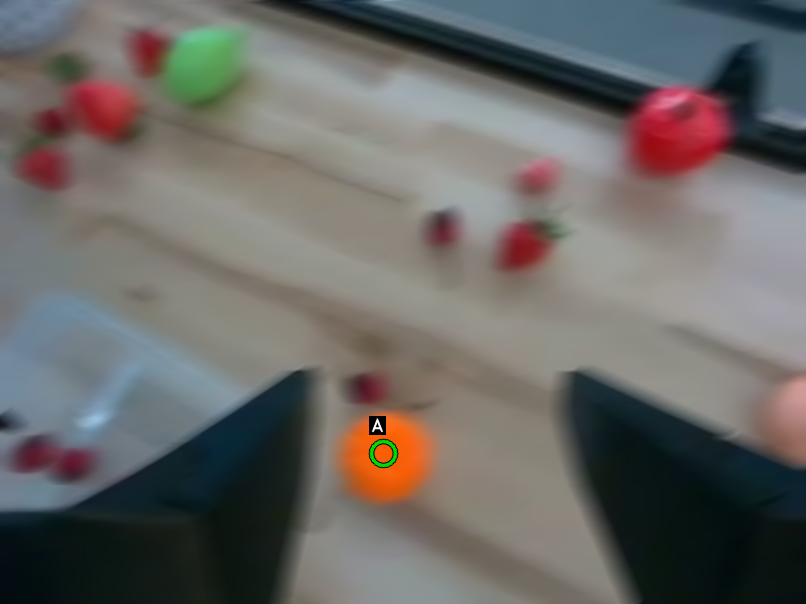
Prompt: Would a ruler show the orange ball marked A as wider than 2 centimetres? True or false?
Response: True.

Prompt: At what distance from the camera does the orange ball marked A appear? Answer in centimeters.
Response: 31.3 centimetres.

